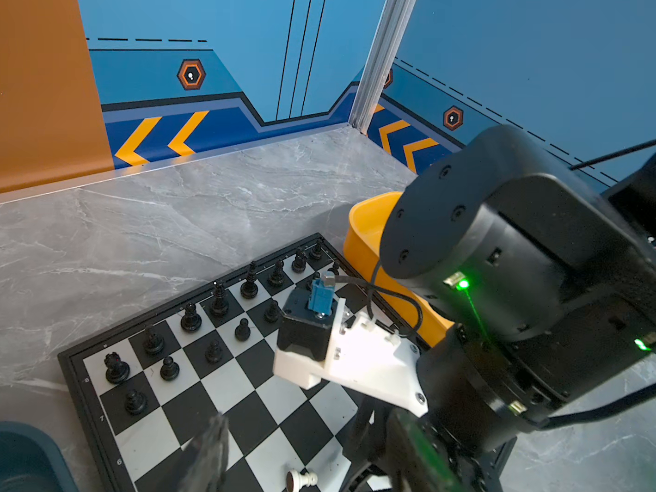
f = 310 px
1. Along the direction of approach, how far does the white pawn @ (298, 481) lie ahead of the tips, in centimeters? Just the number.
8.3
2. need to line up on the white pawn @ (298, 481), how much each way
Give it in centimeters.
left by 0.5, down by 17.6
3. If the hand keeps moving straight where it points, how far until the fingertips are level with the black pawn @ (169, 371), in centimeters? Just the number.
14.1
4. What's the horizontal offset of the black pawn @ (169, 371) from the tool tip in this view, in centimeters?
left by 11.9
